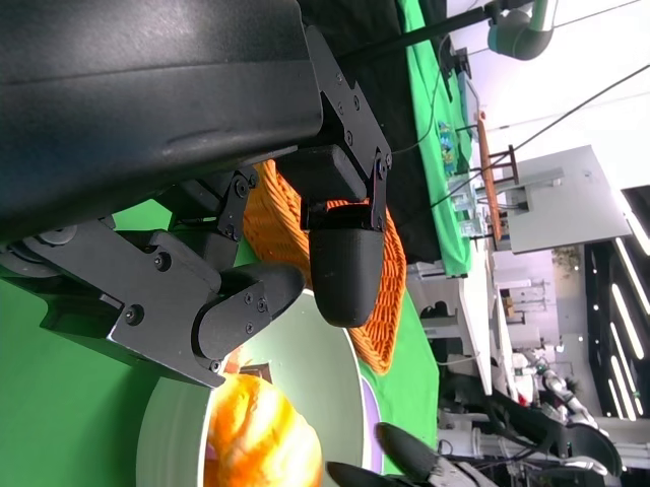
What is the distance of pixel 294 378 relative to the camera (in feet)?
1.197

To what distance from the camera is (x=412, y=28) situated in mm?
833

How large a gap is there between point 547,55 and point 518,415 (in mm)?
1668

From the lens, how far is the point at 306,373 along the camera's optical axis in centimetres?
36.6

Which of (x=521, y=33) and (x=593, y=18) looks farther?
(x=593, y=18)

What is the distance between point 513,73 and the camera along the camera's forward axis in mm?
1847

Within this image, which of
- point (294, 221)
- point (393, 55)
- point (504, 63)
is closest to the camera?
point (294, 221)

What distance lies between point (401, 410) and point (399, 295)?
273 mm

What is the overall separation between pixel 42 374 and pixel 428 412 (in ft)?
2.597

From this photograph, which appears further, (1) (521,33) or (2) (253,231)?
(1) (521,33)

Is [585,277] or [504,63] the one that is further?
[585,277]

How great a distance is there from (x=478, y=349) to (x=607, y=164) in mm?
1427

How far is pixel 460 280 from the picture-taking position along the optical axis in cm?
122.2

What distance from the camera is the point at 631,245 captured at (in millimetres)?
4414

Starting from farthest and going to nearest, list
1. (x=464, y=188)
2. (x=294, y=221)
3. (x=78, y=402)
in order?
(x=464, y=188)
(x=294, y=221)
(x=78, y=402)

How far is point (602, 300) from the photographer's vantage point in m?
4.564

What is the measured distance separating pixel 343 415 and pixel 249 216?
202mm

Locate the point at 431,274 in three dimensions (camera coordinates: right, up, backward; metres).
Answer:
(0.293, -0.089, -1.179)

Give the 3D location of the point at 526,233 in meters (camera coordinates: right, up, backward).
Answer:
(0.690, 0.038, -1.403)

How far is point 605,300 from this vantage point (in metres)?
4.553

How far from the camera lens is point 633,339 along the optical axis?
4.423 metres

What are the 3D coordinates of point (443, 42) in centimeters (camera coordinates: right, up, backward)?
(30.6, 55.9, -108.5)

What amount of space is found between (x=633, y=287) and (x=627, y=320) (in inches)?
14.94
